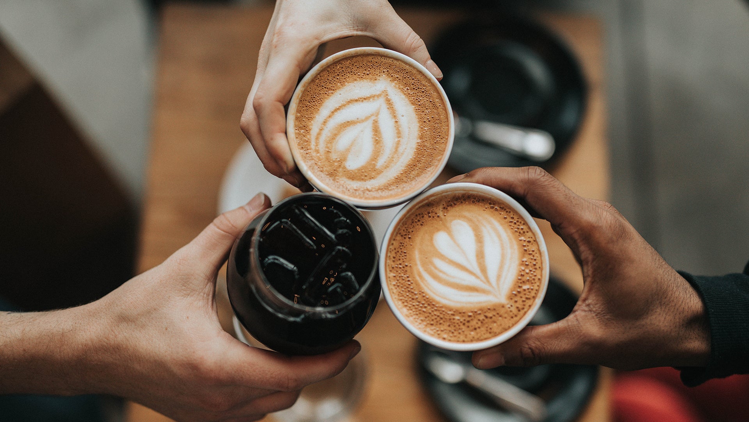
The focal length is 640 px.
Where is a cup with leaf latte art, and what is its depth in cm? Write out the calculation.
Pixel: (464, 267)
Edge pixels: (386, 237), (543, 297)
Size in the image = √((543 - 386)² + (297 - 237)²) = 168 px
Real size ≈ 9.8 cm
Depth = focal length × real size / size in the image = 640 × 9.8 / 168 = 37.3 cm
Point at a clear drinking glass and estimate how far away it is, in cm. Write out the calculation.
Pixel: (304, 275)
Edge pixels: (271, 348), (338, 200)
Size in the image = √((338 - 271)² + (348 - 200)²) = 162 px
Real size ≈ 8.5 cm
Depth = focal length × real size / size in the image = 640 × 8.5 / 162 = 33.6 cm
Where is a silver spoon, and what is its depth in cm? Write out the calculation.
Pixel: (509, 138)
Edge pixels: (455, 123), (553, 149)
Size in the image = √((553 - 455)² + (149 - 123)²) = 101 px
Real size ≈ 8.4 cm
Depth = focal length × real size / size in the image = 640 × 8.4 / 101 = 53.2 cm
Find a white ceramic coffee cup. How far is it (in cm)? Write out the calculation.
Pixel: (511, 205)
Edge pixels: (460, 182), (472, 350)
Size in the image = √((472 - 460)² + (350 - 182)²) = 168 px
Real size ≈ 9.6 cm
Depth = focal length × real size / size in the image = 640 × 9.6 / 168 = 36.6 cm
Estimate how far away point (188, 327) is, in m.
0.35
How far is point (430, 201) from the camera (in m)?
0.38
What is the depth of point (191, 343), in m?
0.35
